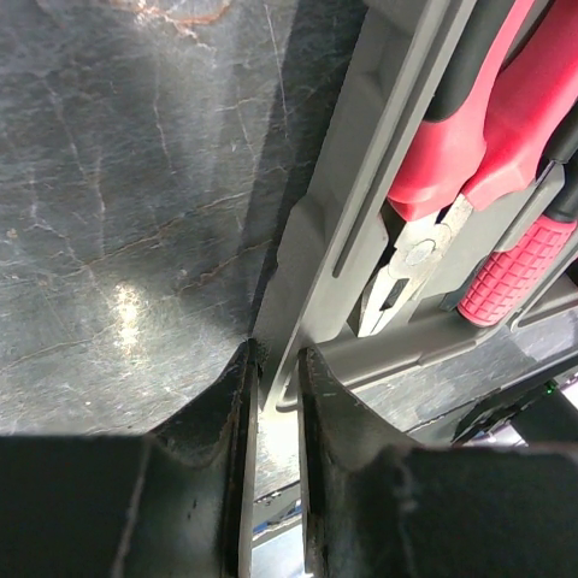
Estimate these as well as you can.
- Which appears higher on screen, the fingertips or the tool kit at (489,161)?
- The tool kit at (489,161) is higher in the shot.
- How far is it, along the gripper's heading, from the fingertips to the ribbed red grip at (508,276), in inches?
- Approx. 1.4 inches.
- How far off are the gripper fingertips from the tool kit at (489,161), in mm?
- About 81 millimetres.
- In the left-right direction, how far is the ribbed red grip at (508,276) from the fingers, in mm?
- 85 millimetres to the right, approximately.
